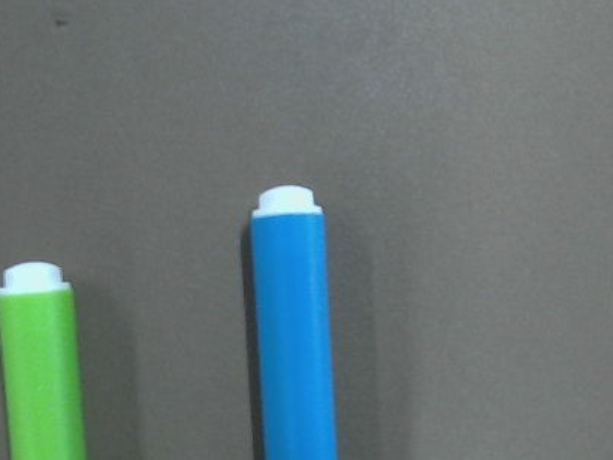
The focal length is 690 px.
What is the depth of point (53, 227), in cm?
15.9
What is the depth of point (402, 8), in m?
0.162
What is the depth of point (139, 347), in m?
0.160
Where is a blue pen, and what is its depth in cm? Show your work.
Position in the image: (286, 220)
Endpoints: (264, 411), (333, 407)
Apparent span = sqrt((333 - 264)**2 + (411 - 407)**2) = 69 px
Physical span ~ 1.5 cm
Depth = focal length * physical span / apparent span = 690 * 1.5 / 69 = 15.0 cm
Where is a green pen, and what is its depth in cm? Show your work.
Position in the image: (33, 299)
Endpoints: (11, 450), (84, 444)
Apparent span = sqrt((84 - 11)**2 + (450 - 444)**2) = 73 px
Physical span ~ 1.5 cm
Depth = focal length * physical span / apparent span = 690 * 1.5 / 73 = 14.2 cm
